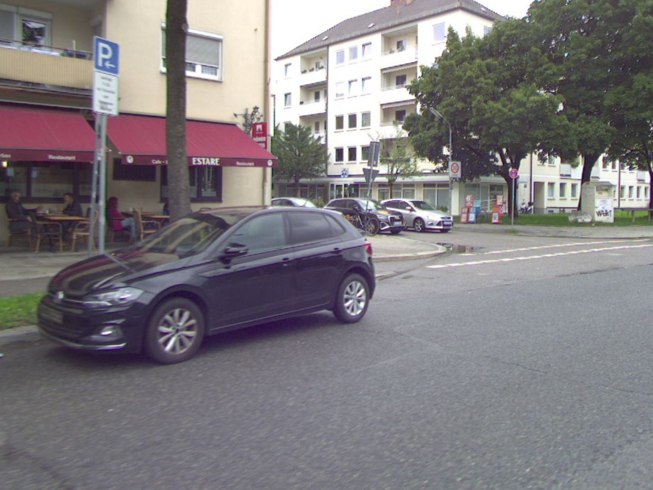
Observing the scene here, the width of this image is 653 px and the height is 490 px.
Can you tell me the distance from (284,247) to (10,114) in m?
10.1

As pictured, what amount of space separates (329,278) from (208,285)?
5.68 feet

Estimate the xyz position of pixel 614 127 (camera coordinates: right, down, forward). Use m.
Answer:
(14.57, -5.70, 29.06)

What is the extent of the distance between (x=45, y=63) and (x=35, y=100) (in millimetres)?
913

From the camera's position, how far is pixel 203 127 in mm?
16622

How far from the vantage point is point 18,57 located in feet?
44.9

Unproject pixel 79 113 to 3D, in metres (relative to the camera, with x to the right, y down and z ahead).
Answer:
(-6.16, -3.16, 14.65)

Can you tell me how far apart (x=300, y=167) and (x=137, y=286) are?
44872 mm

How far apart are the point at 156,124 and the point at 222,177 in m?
2.94

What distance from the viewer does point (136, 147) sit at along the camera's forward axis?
13933 mm

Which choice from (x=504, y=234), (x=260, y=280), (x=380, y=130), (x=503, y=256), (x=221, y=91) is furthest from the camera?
(x=380, y=130)

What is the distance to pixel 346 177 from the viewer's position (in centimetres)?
5240

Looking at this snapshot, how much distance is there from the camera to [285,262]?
21.3 ft

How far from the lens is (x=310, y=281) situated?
6888 millimetres

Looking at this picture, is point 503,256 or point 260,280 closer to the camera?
point 260,280

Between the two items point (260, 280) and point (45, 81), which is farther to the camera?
point (45, 81)

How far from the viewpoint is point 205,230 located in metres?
6.85

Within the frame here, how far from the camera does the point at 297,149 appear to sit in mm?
51264

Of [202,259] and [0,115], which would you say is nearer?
[202,259]

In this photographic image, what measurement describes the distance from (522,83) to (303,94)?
3126cm

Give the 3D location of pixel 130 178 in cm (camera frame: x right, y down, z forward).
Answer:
(-529, -174, 1598)

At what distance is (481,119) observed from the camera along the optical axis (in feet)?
95.0

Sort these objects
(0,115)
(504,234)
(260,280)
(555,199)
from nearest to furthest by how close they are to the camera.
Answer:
1. (260,280)
2. (0,115)
3. (504,234)
4. (555,199)
